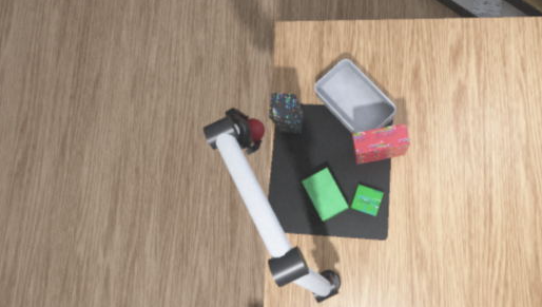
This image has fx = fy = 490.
<question>depth check: the box seen at x=381, y=144 beyond the bin seen at x=354, y=98? (yes/no)</question>
<answer>no</answer>
<question>Say whether point x=103, y=285 is located less than 6 meters from the camera that shot this. (yes/no)</question>
<answer>yes</answer>
<question>Looking at this photo, what's the depth of point x=278, y=84? Use a full sentence.</question>
<answer>Point x=278, y=84 sits 1.65 meters from the camera.</answer>
<question>how far is the bin seen at x=354, y=98 from point x=103, y=285 in real life
Use a full sentence.</question>
<answer>Going straight from point x=103, y=285 to the bin seen at x=354, y=98 covers 1.58 meters.</answer>
